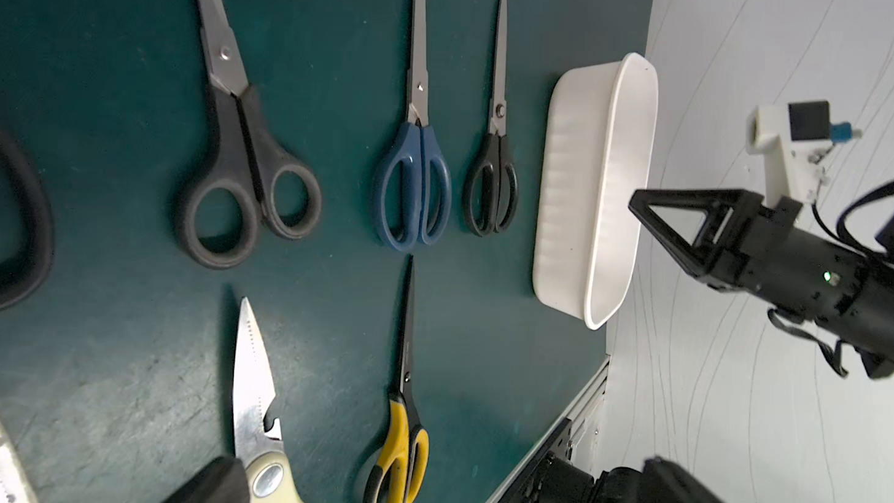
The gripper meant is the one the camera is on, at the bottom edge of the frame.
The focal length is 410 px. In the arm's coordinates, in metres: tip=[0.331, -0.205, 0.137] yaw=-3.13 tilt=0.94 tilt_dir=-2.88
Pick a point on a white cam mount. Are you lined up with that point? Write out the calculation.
White cam mount: pixel (796, 135)
Spot straight below the gripper: (196, 330)
Offset right in the picture ≈ 0.354 m
Offset up in the picture ≈ 0.068 m
Picture right, in the arm's axes = (cos(yaw), sin(yaw)) = (cos(-3.13), sin(-3.13)) = (-1.000, -0.012)
Picture up, in the arm's axes = (-sin(yaw), cos(yaw)) = (0.012, -1.000)
Move = offset right × picture right + offset up × picture up = 0.354 × (-1.000, -0.012) + 0.068 × (0.012, -1.000) = (-0.353, -0.072) m
Goal = tip + move = (0.331, -0.205) + (-0.353, -0.072) = (-0.022, -0.277) m
Length of the move = √((-0.353)² + (-0.072)²) = 0.360 m
Lined up (within 0.02 m)? 0.360 ≥ 0.02, so no
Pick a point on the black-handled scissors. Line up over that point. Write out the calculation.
Black-handled scissors: pixel (10, 276)
Spot straight below the gripper: (196, 330)
Offset right in the picture ≈ -0.048 m
Offset up in the picture ≈ 0.035 m
Picture right, in the arm's axes = (cos(yaw), sin(yaw)) = (cos(-3.13), sin(-3.13)) = (-1.000, -0.012)
Picture up, in the arm's axes = (-sin(yaw), cos(yaw)) = (0.012, -1.000)
Move = offset right × picture right + offset up × picture up = -0.048 × (-1.000, -0.012) + 0.035 × (0.012, -1.000) = (0.048, -0.034) m
Goal = tip + move = (0.331, -0.205) + (0.048, -0.034) = (0.379, -0.239) m
Length of the move = √(0.048² + (-0.034)²) = 0.059 m
Lined up already (within 0.02 m)? 0.059 ≥ 0.02, so no
